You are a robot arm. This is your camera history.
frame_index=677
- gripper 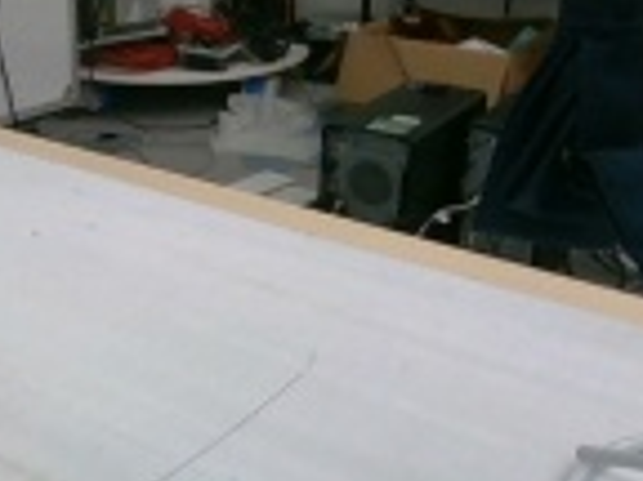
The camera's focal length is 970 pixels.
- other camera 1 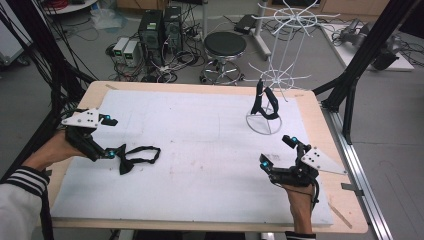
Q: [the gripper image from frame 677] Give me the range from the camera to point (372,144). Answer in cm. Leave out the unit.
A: 173
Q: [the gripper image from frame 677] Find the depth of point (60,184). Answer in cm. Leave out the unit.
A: 58
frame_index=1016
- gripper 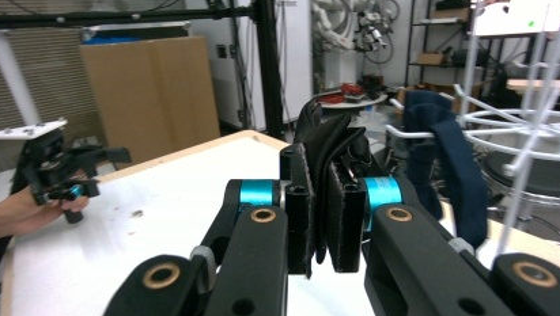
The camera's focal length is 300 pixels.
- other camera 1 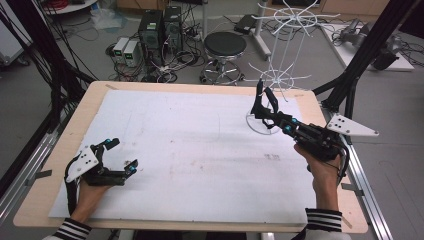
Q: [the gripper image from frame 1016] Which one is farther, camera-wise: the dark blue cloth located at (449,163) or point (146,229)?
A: point (146,229)
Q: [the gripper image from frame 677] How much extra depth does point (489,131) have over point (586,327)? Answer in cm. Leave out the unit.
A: 140
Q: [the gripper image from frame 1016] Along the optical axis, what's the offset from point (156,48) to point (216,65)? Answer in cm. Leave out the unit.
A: 62
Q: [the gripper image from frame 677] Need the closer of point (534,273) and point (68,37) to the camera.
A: point (534,273)
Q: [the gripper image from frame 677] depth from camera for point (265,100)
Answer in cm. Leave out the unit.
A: 293
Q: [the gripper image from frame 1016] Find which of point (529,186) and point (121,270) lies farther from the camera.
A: point (529,186)
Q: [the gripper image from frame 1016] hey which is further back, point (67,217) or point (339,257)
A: point (67,217)
